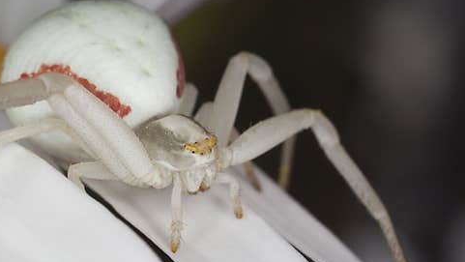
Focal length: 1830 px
- the white crab spider at pixel [140, 114] width across: 0.6 cm
- depth to the white crab spider at pixel [140, 114]: 6.8 cm
- the white petal at pixel [25, 224] depth from viewpoint: 6.2 cm
